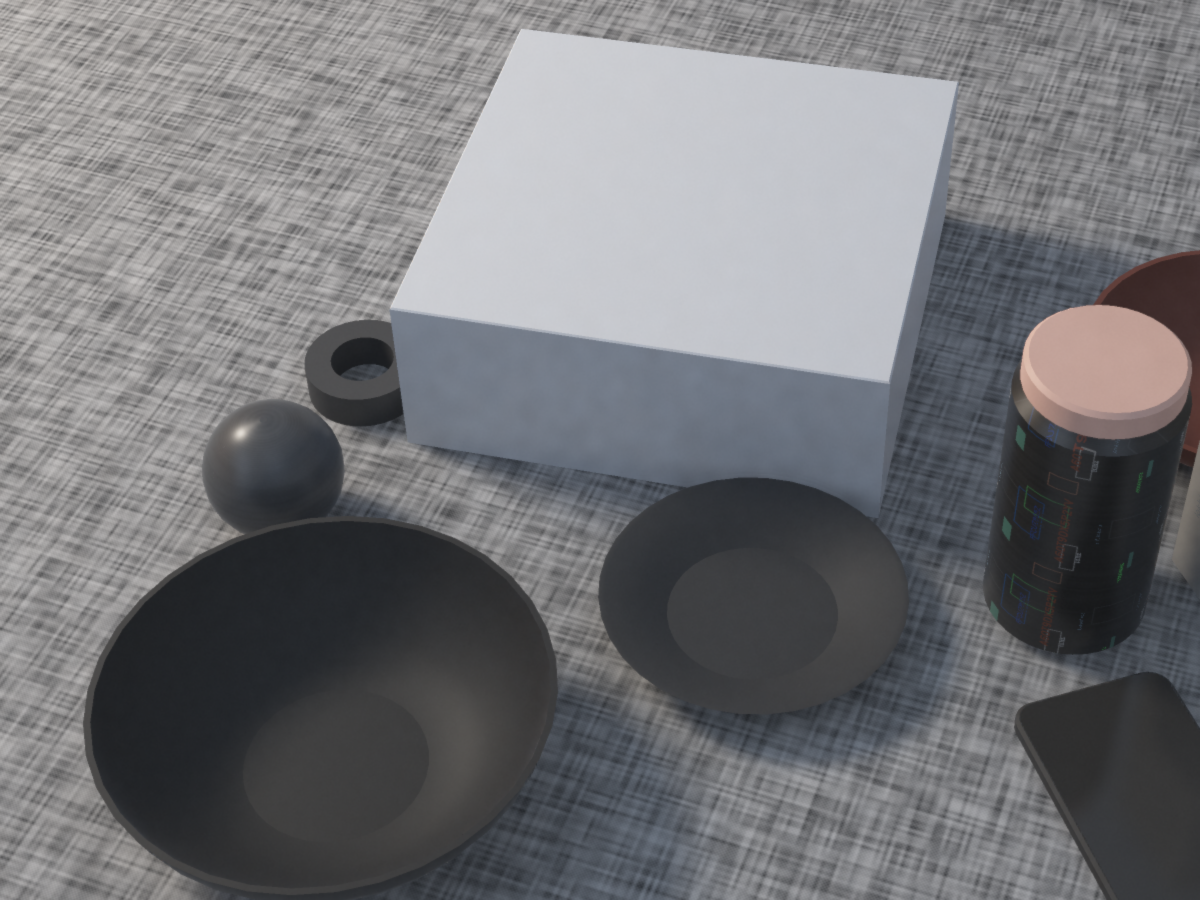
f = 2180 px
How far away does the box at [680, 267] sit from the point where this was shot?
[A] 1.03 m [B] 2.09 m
A
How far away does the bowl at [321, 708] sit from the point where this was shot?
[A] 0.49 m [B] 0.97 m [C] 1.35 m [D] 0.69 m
B
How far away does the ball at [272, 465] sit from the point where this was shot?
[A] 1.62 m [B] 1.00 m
B
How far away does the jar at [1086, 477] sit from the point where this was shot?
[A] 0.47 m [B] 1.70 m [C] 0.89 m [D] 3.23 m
C
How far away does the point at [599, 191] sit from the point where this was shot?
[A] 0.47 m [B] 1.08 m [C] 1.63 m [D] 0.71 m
B
